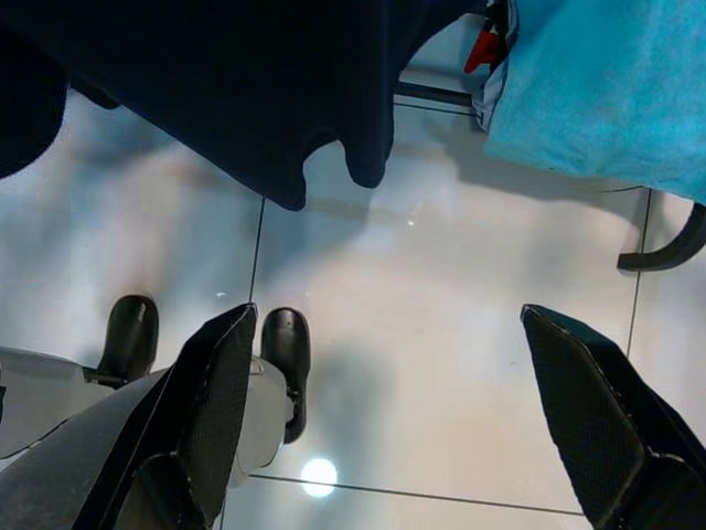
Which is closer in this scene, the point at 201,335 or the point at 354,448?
the point at 201,335

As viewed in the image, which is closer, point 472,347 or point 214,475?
point 214,475

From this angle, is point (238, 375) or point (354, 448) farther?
point (354, 448)

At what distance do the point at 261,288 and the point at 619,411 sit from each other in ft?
1.943

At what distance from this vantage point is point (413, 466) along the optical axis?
649mm

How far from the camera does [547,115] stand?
0.471 meters

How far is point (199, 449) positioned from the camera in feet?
0.249

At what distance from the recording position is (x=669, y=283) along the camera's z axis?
661 millimetres

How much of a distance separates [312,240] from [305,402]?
23.1cm

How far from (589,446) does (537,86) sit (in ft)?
1.500

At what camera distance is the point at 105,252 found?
2.069 ft

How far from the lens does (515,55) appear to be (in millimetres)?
455

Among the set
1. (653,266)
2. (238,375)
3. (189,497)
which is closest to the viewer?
(189,497)

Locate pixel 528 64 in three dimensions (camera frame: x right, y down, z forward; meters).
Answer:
(0.182, -0.199, 0.453)

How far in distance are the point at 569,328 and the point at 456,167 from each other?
1.914ft

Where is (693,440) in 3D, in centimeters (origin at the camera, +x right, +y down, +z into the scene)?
(5.5, 2.9, 7.1)

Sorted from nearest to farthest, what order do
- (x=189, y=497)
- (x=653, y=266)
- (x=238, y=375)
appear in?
(x=189, y=497) → (x=238, y=375) → (x=653, y=266)

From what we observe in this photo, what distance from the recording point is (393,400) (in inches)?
25.51

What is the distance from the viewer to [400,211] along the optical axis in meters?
0.647

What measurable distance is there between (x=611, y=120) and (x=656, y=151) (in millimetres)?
71

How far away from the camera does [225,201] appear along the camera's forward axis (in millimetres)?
640

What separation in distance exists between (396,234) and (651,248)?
38.1 cm

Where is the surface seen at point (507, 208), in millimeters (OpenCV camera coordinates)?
(230, -75, 651)
